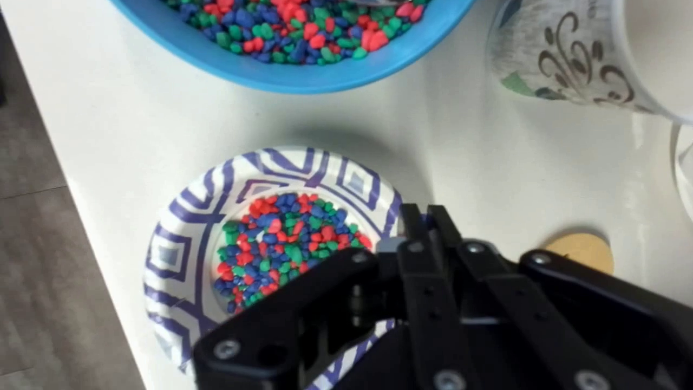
Prompt: Is the gap between the camera and pixel (275,266) smaller than 35 centimeters? Reply YES or NO.
Response: YES

Prompt: Is the gap between the camera and pixel (315,183) smaller than 52 centimeters? Reply YES or NO.
Response: YES

Prompt: Is the gap between the camera and pixel (107,318) smaller than 60 centimeters? Reply YES or NO.
Response: NO

Prompt: Is the gap between the camera and pixel (427,258) smaller than 20 centimeters? Reply YES or NO.
Response: YES

Prompt: Is the gap between the camera and pixel (410,292) smaller than 21 centimeters? Reply YES or NO.
Response: YES

